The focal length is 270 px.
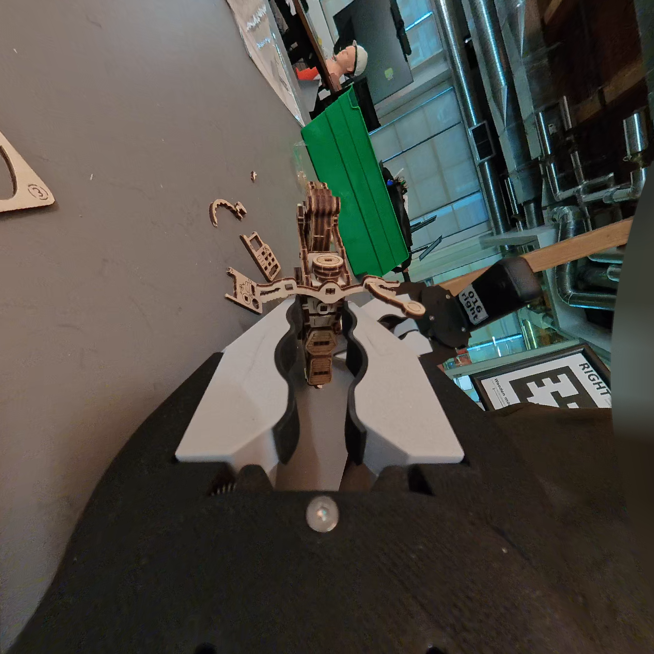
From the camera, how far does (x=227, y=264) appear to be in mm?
167

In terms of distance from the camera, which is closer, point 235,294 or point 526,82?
point 235,294

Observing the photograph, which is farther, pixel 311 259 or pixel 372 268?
pixel 372 268

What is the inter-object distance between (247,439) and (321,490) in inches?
5.78

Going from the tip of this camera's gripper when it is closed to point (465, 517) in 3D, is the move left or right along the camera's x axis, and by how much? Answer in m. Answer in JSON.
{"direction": "right", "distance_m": 0.025}

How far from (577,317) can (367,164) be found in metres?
4.648

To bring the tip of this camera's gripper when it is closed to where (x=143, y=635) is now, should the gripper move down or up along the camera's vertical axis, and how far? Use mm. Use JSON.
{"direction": "down", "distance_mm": 57}

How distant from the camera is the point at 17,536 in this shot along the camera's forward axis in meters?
0.063

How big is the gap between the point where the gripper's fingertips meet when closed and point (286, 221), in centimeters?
16.3

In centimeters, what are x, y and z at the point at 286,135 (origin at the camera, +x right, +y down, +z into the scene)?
(-5.6, -26.7, 38.2)

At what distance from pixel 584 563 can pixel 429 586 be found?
22.7cm

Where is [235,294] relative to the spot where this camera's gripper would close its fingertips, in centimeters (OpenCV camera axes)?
(-5.4, -0.5, 1.0)

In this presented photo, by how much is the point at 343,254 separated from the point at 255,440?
0.095 metres

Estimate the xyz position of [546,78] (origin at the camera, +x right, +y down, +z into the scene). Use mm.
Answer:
(2730, -3094, 3417)

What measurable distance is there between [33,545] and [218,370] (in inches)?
2.20

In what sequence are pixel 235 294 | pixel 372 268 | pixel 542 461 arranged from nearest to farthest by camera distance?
pixel 235 294 < pixel 542 461 < pixel 372 268

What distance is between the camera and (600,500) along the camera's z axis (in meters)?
0.205

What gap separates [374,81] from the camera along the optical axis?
493.6cm

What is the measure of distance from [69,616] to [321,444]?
17.1cm

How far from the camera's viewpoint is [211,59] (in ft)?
0.770

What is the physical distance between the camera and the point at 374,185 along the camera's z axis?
0.452 metres

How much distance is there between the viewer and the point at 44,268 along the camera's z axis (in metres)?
0.083

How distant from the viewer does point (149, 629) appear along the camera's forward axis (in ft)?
0.125

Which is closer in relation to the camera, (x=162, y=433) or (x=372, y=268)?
(x=162, y=433)

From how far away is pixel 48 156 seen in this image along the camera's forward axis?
0.094 meters

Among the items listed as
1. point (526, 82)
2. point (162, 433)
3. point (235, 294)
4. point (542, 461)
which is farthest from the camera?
point (526, 82)

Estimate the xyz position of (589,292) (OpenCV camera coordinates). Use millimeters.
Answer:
(3033, -403, 3167)
